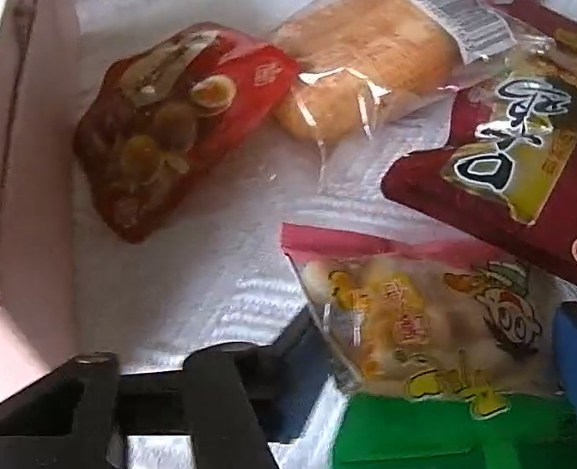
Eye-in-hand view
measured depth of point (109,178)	0.206 m.
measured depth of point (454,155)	0.193 m.
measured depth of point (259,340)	0.170 m.
